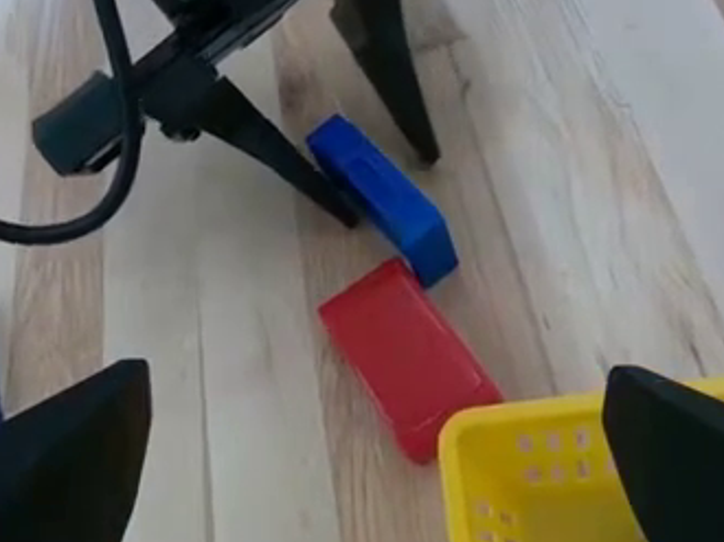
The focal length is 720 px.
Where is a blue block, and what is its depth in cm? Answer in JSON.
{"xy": [404, 213], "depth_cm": 23.7}
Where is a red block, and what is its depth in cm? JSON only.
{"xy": [424, 376], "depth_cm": 22.6}
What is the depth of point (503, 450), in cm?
18.6
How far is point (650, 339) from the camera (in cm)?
22.5
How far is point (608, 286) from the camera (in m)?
0.236
